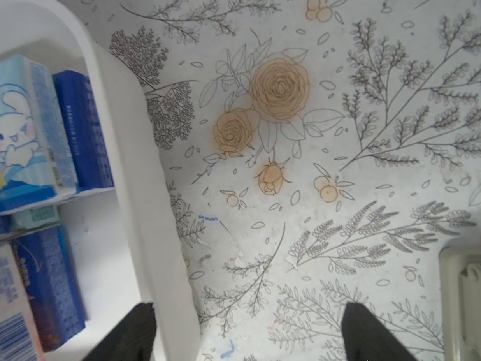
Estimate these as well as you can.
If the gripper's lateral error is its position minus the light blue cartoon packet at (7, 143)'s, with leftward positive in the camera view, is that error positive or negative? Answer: Negative.
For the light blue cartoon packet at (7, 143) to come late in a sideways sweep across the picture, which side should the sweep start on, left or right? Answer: Right.
